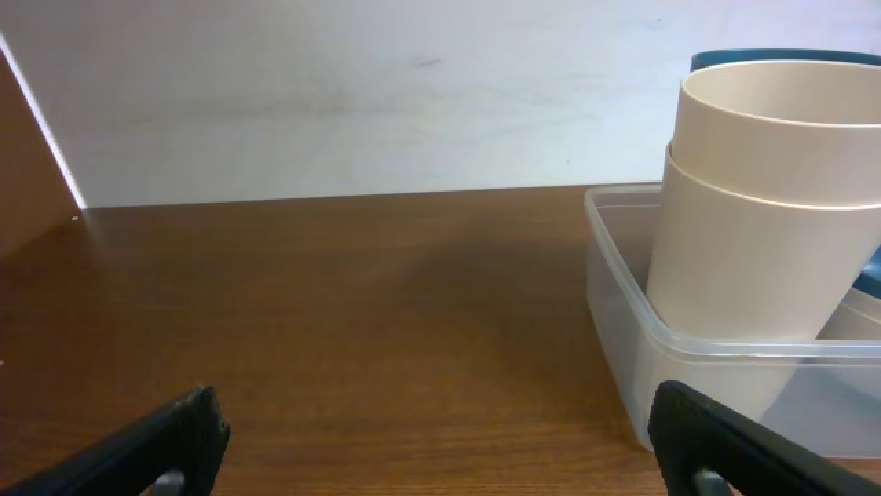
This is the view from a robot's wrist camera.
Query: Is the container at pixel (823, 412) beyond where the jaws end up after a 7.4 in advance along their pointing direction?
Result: nope
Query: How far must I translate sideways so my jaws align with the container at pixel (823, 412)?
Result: 0.199 m to the right
